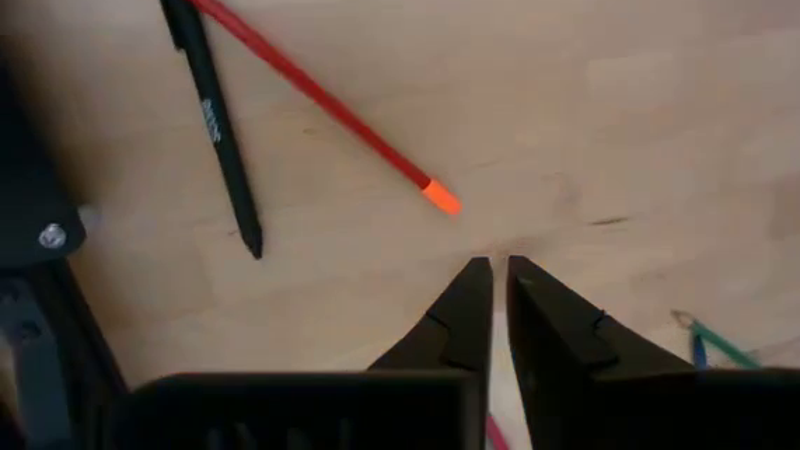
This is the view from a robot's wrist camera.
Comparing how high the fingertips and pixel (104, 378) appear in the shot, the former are higher.
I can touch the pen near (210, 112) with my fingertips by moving 12 cm left, 2 cm up and 11 cm forward.
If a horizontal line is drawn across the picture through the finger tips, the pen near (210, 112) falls above it.
